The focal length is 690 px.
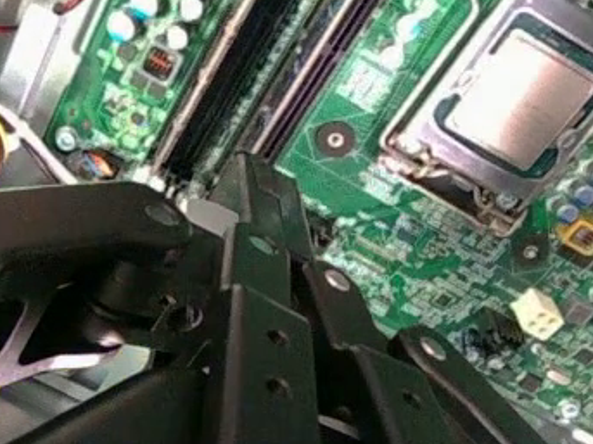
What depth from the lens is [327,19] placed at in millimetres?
194

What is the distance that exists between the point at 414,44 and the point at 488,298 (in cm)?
9.3

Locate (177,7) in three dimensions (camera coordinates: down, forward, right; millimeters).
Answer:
(-60, 190, -33)

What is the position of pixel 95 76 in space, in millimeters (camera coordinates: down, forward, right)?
(-45, 208, -62)

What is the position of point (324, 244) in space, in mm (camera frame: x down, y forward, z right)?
(8, 233, 9)

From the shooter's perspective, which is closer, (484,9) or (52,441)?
(52,441)

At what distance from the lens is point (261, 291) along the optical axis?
110 mm

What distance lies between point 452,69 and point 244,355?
140 mm

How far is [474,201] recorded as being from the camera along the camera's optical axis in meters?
0.223

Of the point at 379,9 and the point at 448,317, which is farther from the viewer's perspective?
the point at 448,317

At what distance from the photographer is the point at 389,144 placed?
8.43 inches

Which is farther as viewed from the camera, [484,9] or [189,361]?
[484,9]

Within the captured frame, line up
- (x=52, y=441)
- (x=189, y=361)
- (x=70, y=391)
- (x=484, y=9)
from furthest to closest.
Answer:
(x=70, y=391), (x=484, y=9), (x=189, y=361), (x=52, y=441)

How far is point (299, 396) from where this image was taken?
0.280ft

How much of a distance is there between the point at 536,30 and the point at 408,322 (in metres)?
0.105

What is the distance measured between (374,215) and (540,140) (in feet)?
0.176

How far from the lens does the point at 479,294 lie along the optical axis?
24.4cm

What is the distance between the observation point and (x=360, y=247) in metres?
0.236

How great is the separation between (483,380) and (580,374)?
0.153 metres

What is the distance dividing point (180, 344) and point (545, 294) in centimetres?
17.2

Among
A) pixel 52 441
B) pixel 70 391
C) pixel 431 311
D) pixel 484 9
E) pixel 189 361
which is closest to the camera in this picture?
pixel 52 441

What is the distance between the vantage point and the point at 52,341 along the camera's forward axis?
0.346 ft

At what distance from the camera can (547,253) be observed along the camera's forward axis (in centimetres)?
23.5
